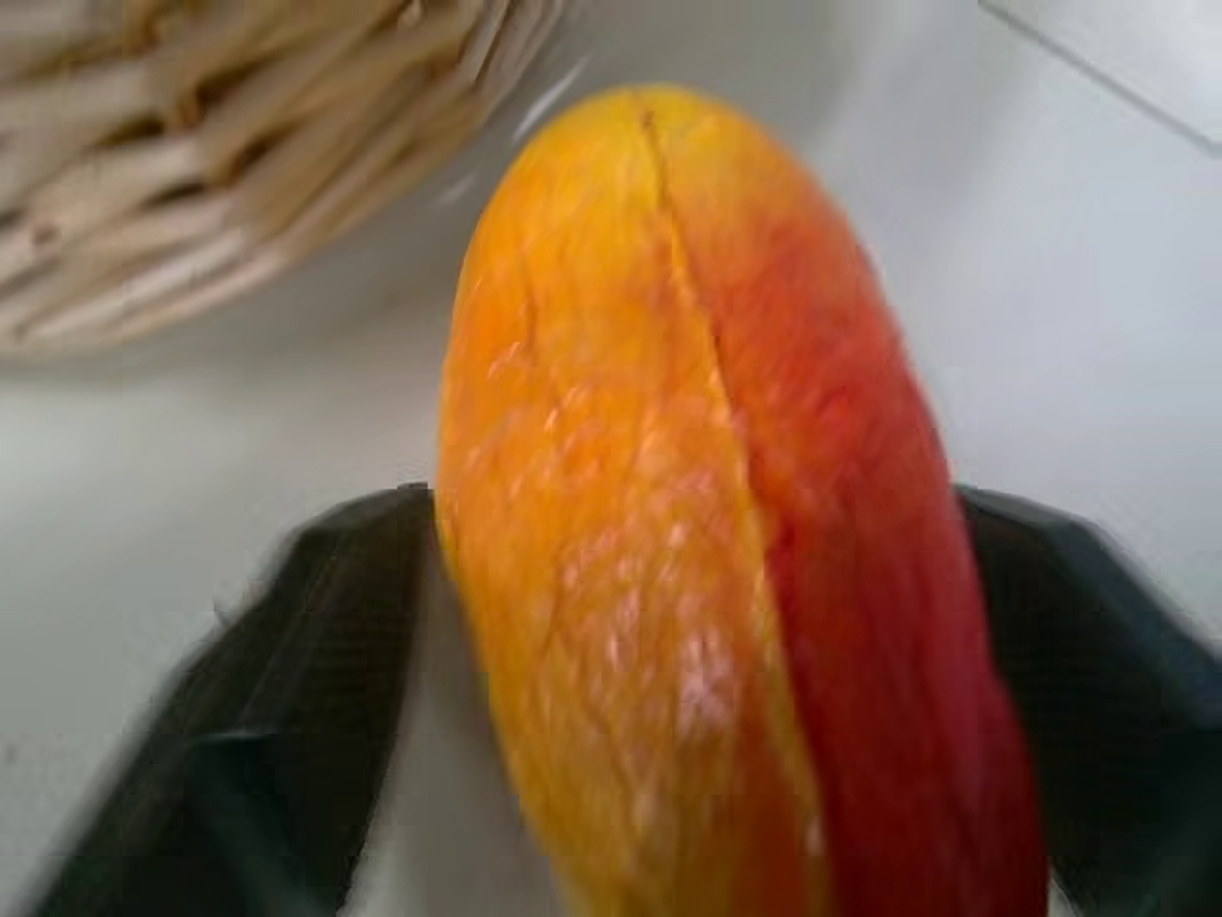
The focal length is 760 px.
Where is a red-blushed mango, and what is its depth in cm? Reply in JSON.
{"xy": [707, 539], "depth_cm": 5.6}
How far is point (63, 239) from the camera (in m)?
0.087
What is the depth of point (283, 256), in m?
0.105
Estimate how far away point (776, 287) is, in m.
0.067
